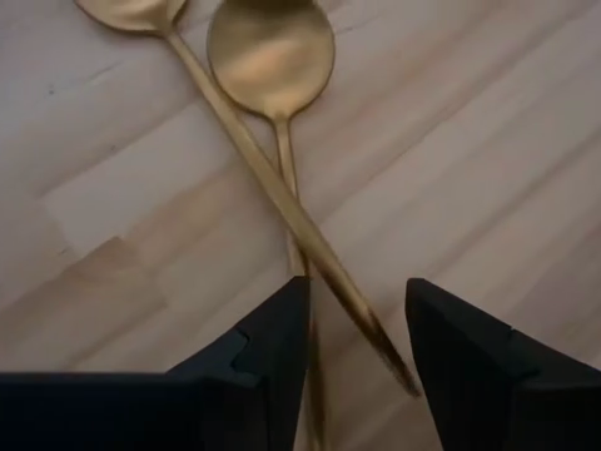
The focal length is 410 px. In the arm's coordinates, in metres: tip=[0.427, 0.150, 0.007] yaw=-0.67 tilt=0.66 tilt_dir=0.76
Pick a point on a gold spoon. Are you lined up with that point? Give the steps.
Gold spoon: at (122, 18)
Spot straight below the gripper: (361, 301)
Gap right in the picture ≈ -0.075 m
Gap up in the picture ≈ 0.088 m
Picture right, in the arm's axes = (cos(yaw), sin(yaw)) = (cos(-0.67), sin(-0.67)) = (0.784, -0.621)
Picture up, in the arm's axes = (-sin(yaw), cos(yaw)) = (0.621, 0.784)
Move = gap right × picture right + gap up × picture up = -0.075 × (0.784, -0.621) + 0.088 × (0.621, 0.784) = (-0.004, 0.116) m
New position = tip + move = (0.427, 0.150) + (-0.004, 0.116) = (0.423, 0.266) m
Length of the move = √((-0.004)² + 0.116²) = 0.116 m
Lined up (within 0.02 m)? 0.116 ≥ 0.02, so no
